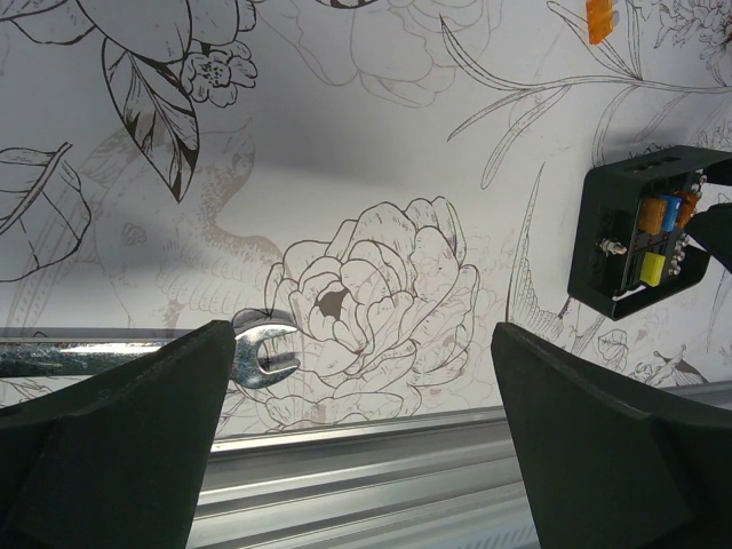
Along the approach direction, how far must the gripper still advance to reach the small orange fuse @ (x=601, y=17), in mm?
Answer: About 144 millimetres along the axis.
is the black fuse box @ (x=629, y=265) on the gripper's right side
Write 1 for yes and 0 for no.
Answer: 1
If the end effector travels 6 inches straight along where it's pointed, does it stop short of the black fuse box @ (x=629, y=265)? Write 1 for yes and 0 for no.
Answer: 0
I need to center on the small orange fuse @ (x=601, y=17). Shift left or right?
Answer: It's right for the small orange fuse @ (x=601, y=17).
